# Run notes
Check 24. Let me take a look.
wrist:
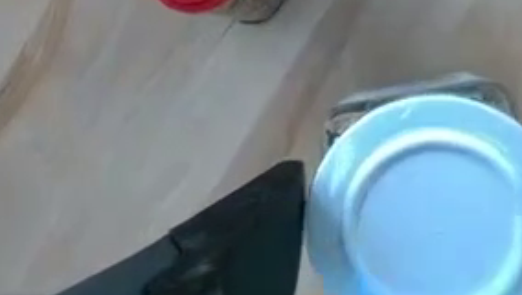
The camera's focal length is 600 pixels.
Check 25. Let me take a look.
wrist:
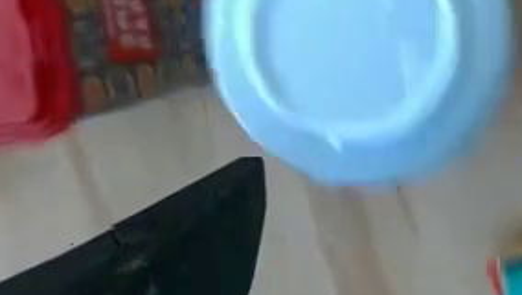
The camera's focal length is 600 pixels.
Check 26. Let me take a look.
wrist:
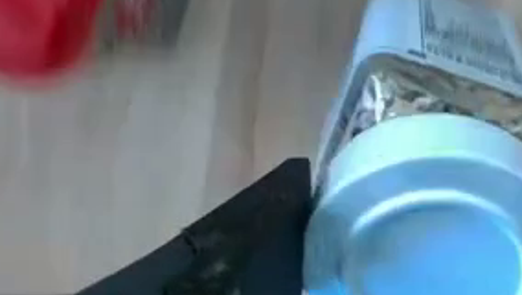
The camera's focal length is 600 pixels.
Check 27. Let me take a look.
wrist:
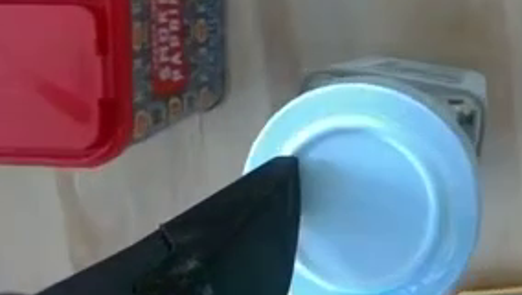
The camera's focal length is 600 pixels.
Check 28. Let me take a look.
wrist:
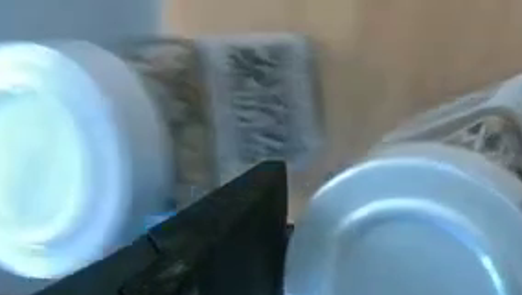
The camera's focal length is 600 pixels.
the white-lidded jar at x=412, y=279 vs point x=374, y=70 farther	point x=374, y=70
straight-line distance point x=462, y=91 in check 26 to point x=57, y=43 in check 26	7.5 cm
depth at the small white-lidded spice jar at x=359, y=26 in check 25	11.1 cm
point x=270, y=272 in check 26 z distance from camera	8.2 cm
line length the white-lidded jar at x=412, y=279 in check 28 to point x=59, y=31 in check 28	152.6 cm
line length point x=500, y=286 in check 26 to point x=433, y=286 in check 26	1.1 cm
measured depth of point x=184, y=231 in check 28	7.9 cm
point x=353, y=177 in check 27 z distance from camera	10.6 cm
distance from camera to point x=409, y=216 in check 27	10.3 cm
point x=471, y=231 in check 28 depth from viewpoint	8.0 cm
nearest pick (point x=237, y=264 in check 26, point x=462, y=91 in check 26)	point x=237, y=264 in check 26
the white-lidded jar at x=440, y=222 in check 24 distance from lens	9.5 cm
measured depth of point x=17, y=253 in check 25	26.3 cm
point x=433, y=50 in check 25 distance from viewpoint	10.7 cm
